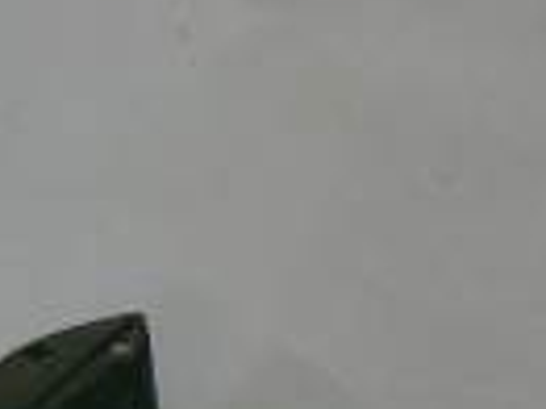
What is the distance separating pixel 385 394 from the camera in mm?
108

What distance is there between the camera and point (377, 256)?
0.118 metres

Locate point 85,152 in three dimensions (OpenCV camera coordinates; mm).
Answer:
(-24, -7, 136)

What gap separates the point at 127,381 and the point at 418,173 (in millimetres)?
53

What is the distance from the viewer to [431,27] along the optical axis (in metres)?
0.135

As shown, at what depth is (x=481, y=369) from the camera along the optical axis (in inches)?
4.19

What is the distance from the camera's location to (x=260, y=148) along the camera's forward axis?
0.130 metres

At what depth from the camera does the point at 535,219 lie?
0.115 meters

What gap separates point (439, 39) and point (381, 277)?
3.9cm

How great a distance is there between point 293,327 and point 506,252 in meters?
0.028

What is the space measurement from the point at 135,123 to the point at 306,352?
0.143ft

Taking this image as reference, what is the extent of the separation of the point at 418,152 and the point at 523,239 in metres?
0.020

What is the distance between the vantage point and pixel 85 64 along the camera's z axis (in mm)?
144

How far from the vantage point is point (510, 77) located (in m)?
0.127

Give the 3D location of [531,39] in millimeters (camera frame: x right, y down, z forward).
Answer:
(37, -24, 130)

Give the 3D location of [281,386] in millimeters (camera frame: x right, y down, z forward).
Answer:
(1, 22, 111)

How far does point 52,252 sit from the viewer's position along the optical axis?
12.8 centimetres

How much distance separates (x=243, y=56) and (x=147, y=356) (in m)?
0.061
